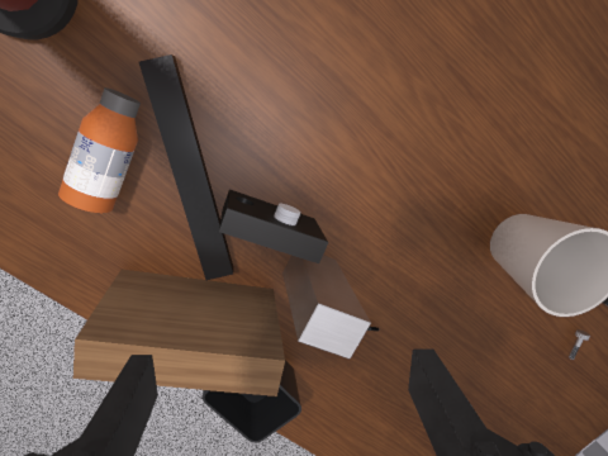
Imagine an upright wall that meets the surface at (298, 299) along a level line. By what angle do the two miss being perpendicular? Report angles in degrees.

Roughly 90°.

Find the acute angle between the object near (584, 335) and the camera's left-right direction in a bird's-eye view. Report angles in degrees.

Roughly 79°.

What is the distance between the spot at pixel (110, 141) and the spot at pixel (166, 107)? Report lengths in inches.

Roughly 2 inches.

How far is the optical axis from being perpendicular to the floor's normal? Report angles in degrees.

Roughly 69°.

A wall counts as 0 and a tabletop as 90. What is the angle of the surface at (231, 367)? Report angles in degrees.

Roughly 90°.

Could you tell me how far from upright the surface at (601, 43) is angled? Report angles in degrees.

Roughly 90°.

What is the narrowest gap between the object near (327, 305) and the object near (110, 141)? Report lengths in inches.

Roughly 7 inches.

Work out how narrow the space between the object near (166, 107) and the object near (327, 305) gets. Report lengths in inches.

Roughly 2 inches.

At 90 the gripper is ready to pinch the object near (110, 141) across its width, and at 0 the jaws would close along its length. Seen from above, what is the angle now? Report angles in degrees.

Roughly 64°.

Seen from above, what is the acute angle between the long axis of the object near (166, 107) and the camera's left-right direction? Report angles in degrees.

Roughly 79°.

